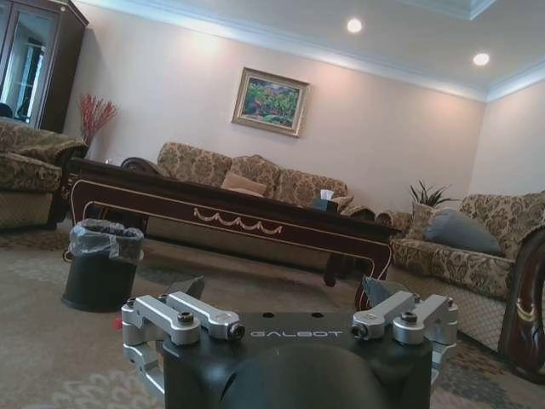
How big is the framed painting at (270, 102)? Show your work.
Physical size ≈ 79.8 cm
Opposite edges: (238, 95), (304, 110)
Size in the image = sqrt((304 - 238)^2 + (110 - 95)^2) = 68 px
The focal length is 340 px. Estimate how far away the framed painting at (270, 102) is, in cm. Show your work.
Distance from the camera = focal length * physical size / size in the image = 340 * 79.8 / 68 = 399.0 cm
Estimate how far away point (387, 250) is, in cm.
179.6
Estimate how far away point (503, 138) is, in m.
3.748
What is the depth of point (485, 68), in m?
3.764
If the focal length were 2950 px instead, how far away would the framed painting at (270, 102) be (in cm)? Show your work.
Distance from the camera = focal length * physical size / size in the image = 2950 * 79.8 / 68 = 3461.9 cm
